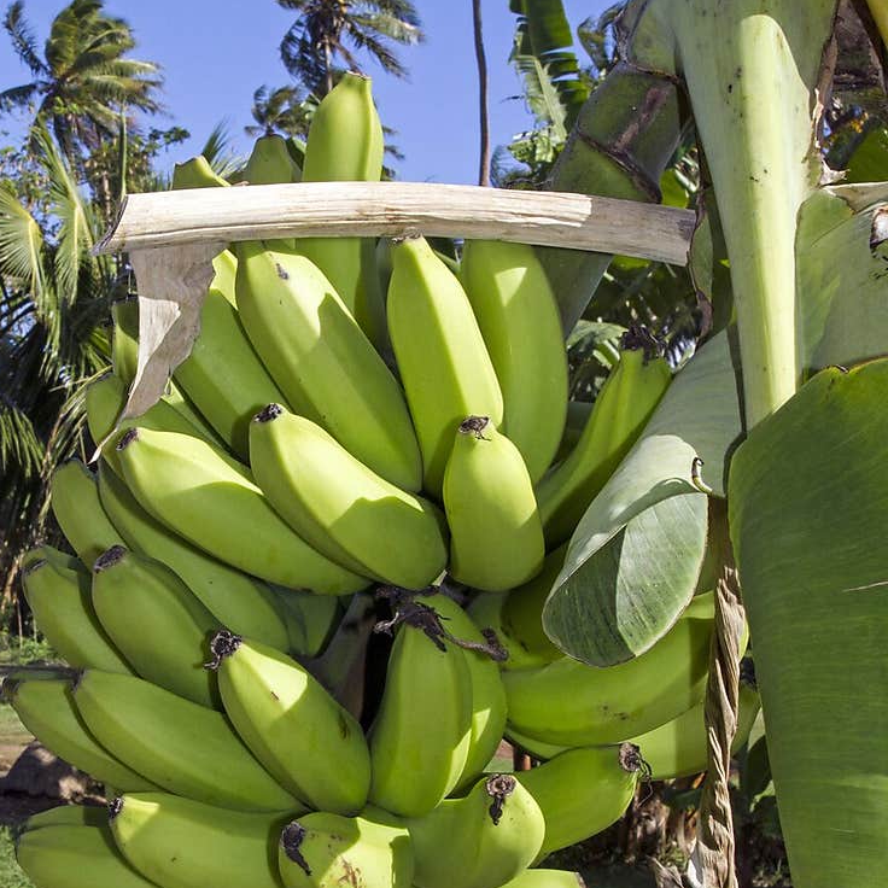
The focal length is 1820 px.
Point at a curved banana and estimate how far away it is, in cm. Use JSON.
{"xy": [349, 164], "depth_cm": 109.0}
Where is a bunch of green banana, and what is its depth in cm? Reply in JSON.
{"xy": [267, 572], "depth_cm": 107.6}
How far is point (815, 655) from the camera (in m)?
0.761
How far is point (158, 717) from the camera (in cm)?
108.6
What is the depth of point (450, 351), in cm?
102.5
